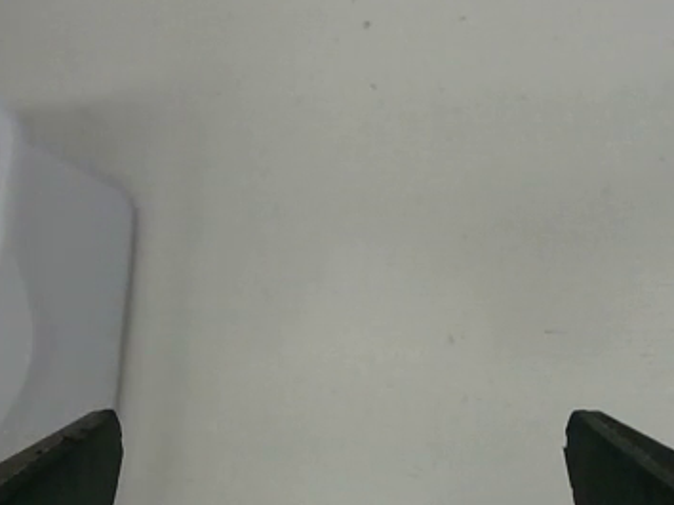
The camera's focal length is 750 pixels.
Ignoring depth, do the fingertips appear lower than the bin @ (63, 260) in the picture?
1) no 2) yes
2
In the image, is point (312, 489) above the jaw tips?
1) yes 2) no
2
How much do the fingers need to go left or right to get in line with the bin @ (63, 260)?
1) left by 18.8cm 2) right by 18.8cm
1
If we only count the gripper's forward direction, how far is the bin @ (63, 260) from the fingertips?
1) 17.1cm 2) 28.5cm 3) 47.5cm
2
